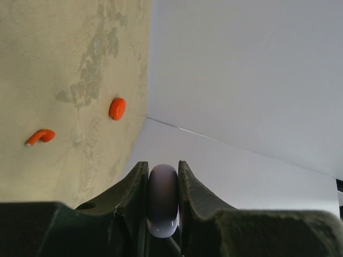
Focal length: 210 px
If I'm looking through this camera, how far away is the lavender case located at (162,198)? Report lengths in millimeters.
around 112 mm
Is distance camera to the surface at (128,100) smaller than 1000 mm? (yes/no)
yes
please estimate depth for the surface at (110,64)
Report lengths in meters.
around 0.358 m
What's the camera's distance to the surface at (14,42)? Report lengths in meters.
around 0.161 m
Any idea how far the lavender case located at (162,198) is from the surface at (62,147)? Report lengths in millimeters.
around 229 mm
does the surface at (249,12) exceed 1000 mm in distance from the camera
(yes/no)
no
